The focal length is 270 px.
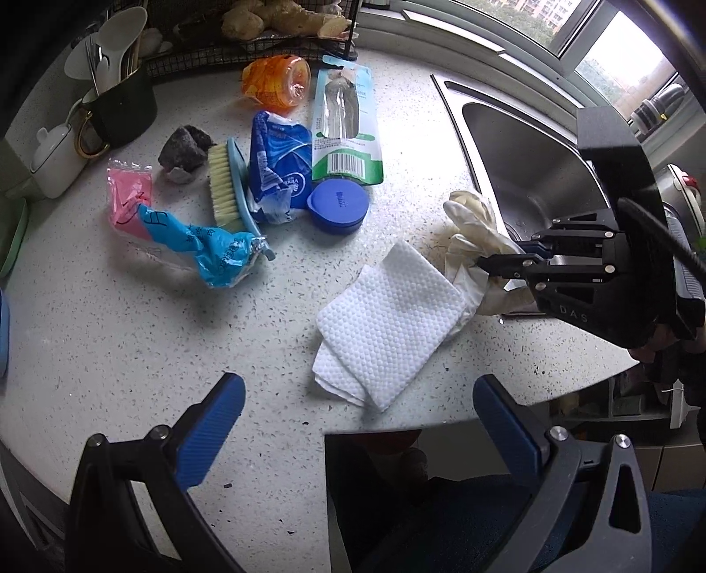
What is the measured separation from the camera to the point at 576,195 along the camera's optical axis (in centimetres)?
43.5

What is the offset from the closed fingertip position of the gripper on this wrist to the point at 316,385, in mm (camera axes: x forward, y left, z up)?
(46, 27, -27)

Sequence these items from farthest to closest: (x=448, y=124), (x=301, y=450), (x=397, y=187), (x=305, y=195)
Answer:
(x=448, y=124) > (x=397, y=187) > (x=305, y=195) > (x=301, y=450)

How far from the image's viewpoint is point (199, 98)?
239 mm

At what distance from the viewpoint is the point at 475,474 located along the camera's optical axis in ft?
2.92

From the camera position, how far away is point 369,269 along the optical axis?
0.20 m

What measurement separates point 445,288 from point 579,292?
96 millimetres

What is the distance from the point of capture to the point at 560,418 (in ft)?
3.25

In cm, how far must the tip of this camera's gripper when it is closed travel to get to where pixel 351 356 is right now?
4.5

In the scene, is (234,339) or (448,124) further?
(448,124)

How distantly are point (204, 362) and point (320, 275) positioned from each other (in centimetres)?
10.8

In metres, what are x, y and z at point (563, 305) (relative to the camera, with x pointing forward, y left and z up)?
(0.138, -0.136, -0.007)

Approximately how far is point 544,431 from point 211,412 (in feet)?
0.37

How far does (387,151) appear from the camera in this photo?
0.25m

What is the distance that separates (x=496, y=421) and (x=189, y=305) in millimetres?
204

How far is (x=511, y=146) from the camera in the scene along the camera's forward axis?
0.40 m

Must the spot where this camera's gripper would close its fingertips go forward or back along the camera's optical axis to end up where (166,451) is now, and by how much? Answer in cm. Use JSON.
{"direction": "back", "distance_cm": 7.4}

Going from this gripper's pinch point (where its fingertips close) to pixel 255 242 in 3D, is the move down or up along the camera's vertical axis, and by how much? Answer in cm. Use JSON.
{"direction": "up", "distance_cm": 6.8}

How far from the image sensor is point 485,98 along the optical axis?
333mm

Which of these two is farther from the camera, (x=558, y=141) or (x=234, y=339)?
(x=558, y=141)

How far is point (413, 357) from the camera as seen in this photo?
0.17 m

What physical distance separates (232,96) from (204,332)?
29.7cm

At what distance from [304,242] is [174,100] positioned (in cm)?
31.3

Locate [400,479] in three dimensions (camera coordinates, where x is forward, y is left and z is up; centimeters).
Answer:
(82.9, -16.8, -68.9)

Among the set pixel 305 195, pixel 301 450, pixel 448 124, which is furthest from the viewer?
pixel 448 124

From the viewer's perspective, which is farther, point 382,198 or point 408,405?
point 382,198

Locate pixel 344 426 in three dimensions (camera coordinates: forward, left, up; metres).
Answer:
(0.171, 0.008, -0.090)
